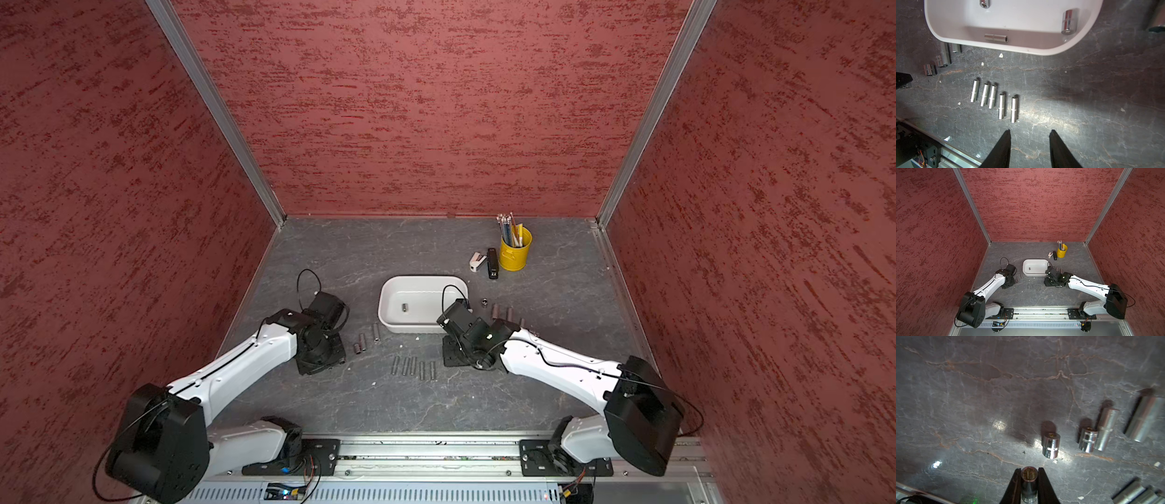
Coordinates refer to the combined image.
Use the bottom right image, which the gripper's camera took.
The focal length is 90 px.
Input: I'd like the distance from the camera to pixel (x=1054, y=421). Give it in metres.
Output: 0.120 metres
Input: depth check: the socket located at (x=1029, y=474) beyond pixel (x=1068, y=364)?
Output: no
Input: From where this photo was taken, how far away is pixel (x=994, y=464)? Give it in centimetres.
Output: 14.0 centimetres
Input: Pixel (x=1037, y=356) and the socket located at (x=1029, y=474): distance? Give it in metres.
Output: 0.111 metres
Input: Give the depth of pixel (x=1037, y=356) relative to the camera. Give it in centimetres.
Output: 10.1 centimetres
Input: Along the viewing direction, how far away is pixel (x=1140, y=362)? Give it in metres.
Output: 0.100 metres
